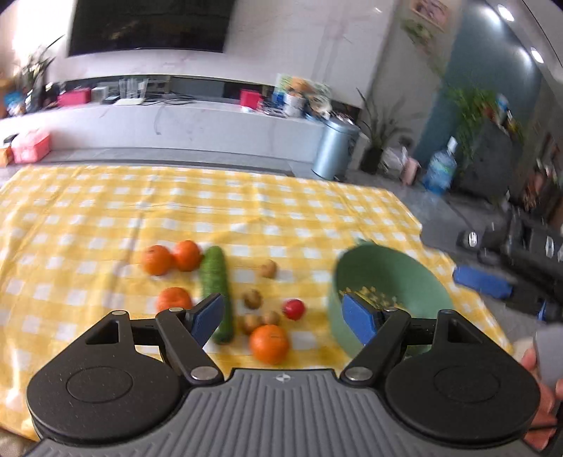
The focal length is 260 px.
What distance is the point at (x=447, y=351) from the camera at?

6.2 cm

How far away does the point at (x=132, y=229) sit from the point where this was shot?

39.1 cm

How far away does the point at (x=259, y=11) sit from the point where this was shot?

130.5 cm

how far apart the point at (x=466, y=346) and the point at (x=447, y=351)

0.8 cm

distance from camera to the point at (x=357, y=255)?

36.2 cm

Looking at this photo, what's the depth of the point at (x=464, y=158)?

218.3 cm

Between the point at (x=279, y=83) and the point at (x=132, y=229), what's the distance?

172.0 cm

